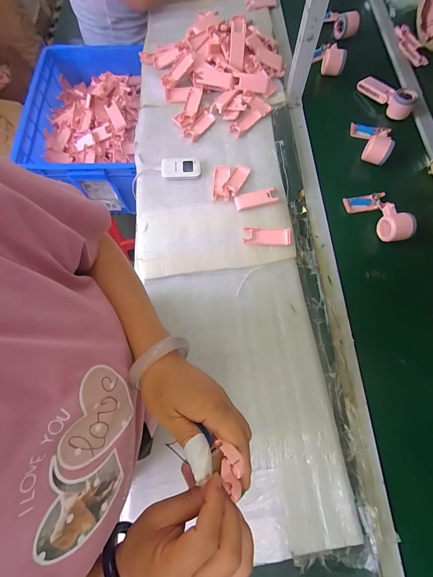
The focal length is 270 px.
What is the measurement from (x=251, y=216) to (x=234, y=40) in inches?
20.58

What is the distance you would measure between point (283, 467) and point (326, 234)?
48.3 cm

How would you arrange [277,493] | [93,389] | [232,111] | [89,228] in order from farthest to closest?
[232,111] → [277,493] → [89,228] → [93,389]

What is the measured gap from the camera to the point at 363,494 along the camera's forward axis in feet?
1.442

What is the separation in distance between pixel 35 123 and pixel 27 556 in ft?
3.456

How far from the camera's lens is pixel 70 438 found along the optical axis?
0.694 feet

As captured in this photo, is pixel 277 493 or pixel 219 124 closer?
pixel 277 493

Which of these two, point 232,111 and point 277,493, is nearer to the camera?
point 277,493

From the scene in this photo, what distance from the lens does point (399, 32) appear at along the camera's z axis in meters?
0.831

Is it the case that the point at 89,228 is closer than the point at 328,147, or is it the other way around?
the point at 89,228

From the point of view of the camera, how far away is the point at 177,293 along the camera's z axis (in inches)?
22.42

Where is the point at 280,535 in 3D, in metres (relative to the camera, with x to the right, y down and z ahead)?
(0.102, 0.393, 0.425)

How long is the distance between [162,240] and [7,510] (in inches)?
19.23

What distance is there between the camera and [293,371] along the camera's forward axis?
510mm

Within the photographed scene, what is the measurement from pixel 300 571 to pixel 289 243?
0.575 m

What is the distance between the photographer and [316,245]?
60.4 centimetres

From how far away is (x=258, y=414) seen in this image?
0.489m

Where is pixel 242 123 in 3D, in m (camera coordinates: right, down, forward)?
(0.069, -0.440, 0.713)

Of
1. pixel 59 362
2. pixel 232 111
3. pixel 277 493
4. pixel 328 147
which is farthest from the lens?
pixel 328 147

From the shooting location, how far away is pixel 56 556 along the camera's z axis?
190mm

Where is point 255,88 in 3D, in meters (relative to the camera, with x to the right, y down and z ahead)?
(0.108, -0.550, 0.736)

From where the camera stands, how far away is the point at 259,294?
0.564 meters

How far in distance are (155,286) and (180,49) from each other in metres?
0.694
